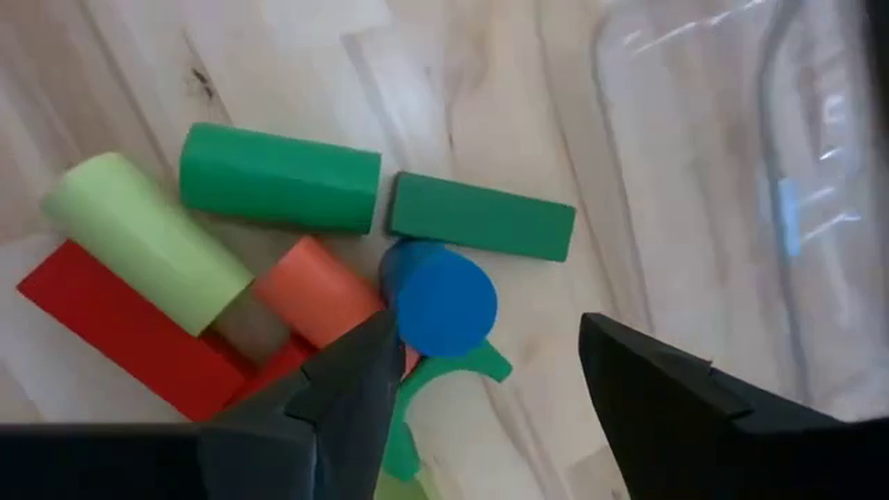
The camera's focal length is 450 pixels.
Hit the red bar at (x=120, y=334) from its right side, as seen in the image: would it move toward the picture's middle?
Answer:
No.
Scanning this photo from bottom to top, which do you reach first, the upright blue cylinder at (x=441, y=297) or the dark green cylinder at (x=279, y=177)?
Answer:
The upright blue cylinder.
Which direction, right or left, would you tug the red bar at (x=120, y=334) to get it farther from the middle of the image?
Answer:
Left.
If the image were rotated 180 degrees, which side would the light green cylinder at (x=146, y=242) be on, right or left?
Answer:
Right.
